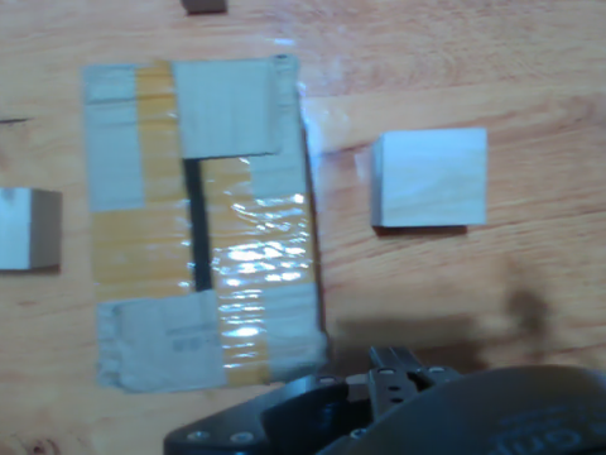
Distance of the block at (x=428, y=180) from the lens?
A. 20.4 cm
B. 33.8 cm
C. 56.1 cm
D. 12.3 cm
B
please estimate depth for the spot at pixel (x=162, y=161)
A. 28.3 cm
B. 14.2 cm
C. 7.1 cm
A
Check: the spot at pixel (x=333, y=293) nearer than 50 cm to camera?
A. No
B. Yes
B
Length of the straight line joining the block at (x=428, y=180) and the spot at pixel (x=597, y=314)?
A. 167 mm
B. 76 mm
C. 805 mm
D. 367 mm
A
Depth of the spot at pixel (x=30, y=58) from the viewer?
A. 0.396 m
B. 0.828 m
A
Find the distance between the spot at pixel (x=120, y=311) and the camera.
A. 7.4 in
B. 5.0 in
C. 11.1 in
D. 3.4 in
C
